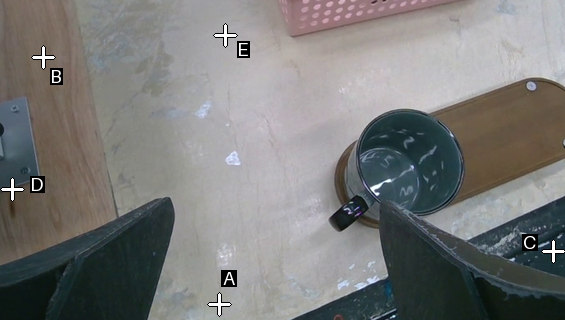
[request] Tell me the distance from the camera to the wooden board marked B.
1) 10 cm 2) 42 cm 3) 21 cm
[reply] 2
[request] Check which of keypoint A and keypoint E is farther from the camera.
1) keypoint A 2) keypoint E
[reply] 2
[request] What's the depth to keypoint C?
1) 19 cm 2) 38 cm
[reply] 2
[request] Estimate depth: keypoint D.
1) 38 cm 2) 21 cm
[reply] 1
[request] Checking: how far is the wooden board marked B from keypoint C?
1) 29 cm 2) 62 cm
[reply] 2
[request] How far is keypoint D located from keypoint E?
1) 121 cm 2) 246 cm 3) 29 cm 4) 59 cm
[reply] 3
